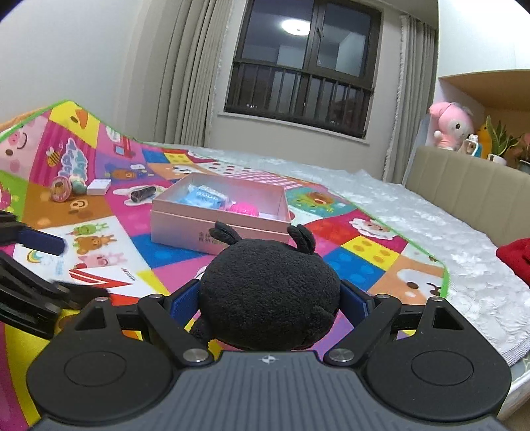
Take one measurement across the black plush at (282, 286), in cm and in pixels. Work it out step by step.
True size ≈ 6.6 cm
Edge pixels: (200, 284), (339, 289)
Size in the image = √((339 − 200)² + (289 − 284)²) = 139 px
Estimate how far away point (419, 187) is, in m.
1.328
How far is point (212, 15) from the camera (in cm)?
162.8
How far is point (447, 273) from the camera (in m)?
0.366
